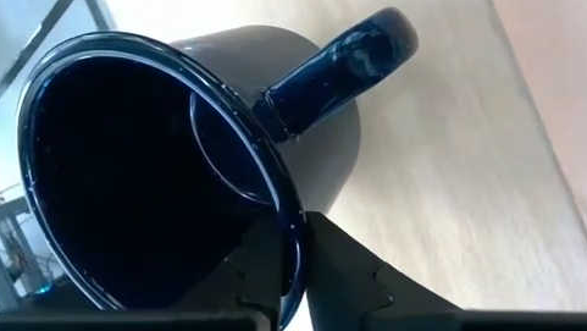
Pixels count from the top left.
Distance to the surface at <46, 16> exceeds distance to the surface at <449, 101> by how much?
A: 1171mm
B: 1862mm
B
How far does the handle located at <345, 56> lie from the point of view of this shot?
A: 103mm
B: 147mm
A
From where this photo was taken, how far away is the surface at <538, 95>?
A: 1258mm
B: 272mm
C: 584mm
B
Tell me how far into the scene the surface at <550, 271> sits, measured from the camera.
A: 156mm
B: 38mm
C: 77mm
A
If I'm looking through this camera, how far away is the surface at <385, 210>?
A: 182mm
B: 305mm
A
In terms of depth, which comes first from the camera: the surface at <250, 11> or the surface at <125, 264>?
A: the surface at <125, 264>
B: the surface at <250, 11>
A
